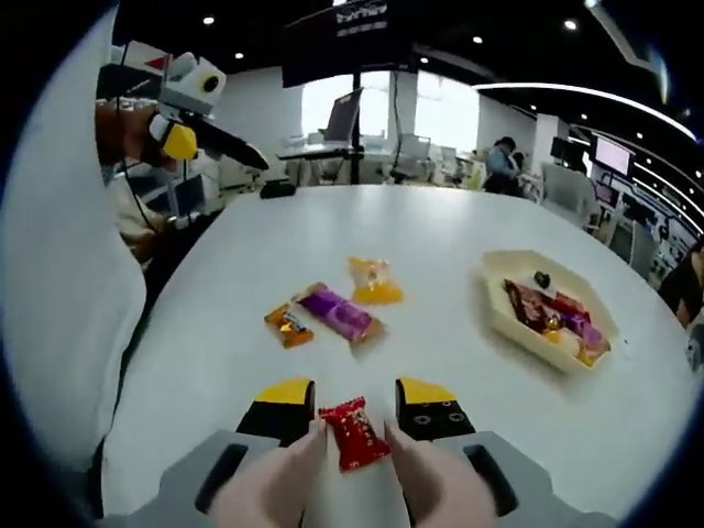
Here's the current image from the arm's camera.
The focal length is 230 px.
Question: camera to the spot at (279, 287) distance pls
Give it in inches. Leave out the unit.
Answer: 9.6

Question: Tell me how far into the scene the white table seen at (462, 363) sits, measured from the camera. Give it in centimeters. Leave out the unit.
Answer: 16.5

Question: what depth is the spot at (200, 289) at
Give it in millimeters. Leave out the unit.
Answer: 233

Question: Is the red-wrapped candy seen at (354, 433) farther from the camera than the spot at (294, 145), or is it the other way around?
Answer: spot at (294, 145)

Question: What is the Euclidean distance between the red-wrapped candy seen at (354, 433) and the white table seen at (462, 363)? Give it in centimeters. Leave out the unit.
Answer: 10.3

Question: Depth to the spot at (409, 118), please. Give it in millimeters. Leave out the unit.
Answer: 4026

